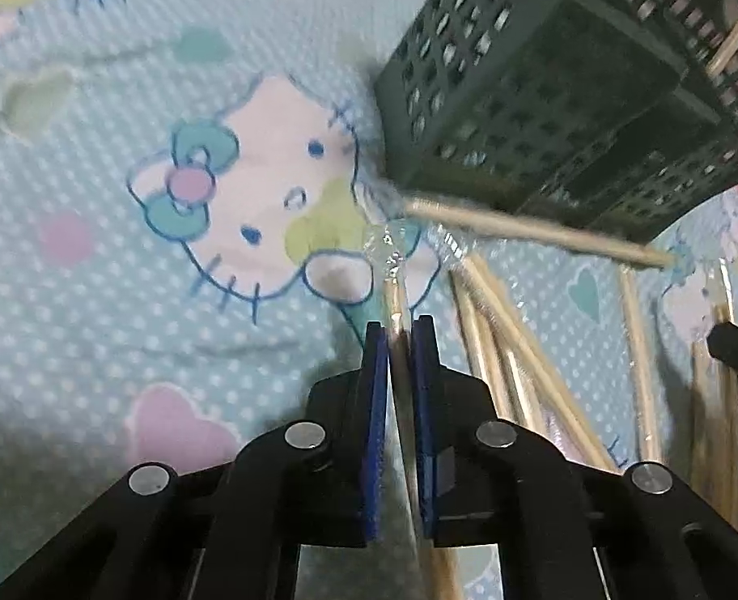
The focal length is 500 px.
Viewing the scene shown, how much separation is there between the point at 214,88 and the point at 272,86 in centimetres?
2.4

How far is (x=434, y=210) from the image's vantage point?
0.624ft

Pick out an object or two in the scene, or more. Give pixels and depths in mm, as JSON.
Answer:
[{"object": "green caddy", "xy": [554, 71], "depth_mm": 136}]

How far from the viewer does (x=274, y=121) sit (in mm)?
176

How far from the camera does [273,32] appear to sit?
0.192m

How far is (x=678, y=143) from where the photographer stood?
0.576ft

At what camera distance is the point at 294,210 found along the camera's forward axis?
167 mm

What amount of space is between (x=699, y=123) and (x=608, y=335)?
0.353 feet

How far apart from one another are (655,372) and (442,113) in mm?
177

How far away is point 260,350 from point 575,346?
136 mm

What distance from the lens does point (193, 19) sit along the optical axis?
17.5 cm

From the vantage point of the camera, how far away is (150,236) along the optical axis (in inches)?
5.51

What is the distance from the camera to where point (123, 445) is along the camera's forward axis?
0.384ft

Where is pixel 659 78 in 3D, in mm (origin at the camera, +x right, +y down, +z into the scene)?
(99, -72, 136)

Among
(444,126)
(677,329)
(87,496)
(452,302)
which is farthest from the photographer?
(677,329)

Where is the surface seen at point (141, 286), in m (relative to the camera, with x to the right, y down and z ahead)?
(-0.066, -0.002, 0.134)

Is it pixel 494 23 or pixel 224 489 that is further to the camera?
pixel 494 23

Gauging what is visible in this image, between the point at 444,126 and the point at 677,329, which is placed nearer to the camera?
the point at 444,126
